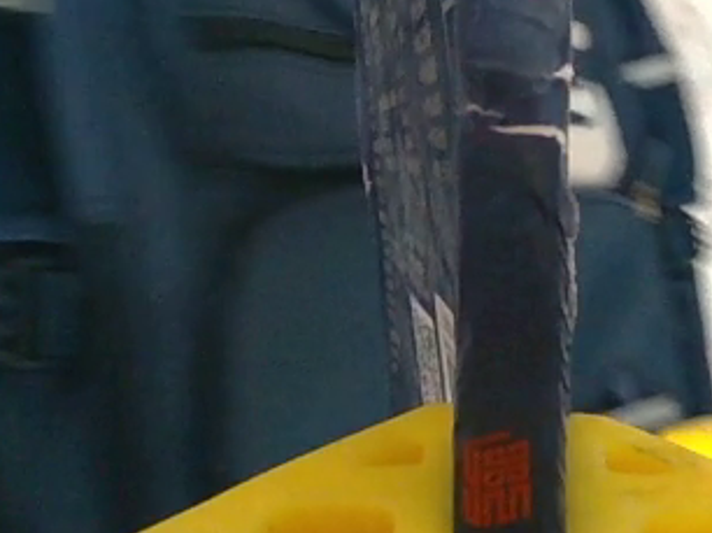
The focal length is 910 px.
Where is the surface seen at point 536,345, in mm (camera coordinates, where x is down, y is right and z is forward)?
(6, 13, 65)

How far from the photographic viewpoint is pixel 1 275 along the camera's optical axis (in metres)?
0.259

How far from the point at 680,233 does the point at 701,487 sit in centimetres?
42.3

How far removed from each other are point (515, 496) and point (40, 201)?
0.730 ft

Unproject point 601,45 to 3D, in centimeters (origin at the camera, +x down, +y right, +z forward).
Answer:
(-11.5, 12.7, 45.4)

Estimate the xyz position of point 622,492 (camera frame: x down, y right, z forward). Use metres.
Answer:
(0.018, 0.021, 0.073)

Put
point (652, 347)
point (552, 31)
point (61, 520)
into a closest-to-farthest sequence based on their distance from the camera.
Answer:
point (552, 31) → point (61, 520) → point (652, 347)

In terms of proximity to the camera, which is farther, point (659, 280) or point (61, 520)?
point (659, 280)

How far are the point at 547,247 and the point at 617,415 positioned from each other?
363 millimetres

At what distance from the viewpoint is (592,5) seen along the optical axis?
0.454 meters

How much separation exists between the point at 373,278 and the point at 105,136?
99mm

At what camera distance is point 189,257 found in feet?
0.908

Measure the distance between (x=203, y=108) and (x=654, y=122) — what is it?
0.929 ft

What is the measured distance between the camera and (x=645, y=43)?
0.480 meters

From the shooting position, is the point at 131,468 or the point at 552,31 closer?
the point at 552,31

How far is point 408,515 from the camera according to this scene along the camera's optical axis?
7.2cm

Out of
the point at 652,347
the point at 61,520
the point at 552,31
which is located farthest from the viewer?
the point at 652,347

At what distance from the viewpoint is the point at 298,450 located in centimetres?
28.6

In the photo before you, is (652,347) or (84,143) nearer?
(84,143)

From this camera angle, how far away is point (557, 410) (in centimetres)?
6.5

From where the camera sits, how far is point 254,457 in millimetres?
278

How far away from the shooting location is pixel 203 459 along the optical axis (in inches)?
10.86

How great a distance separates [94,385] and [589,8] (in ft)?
1.024
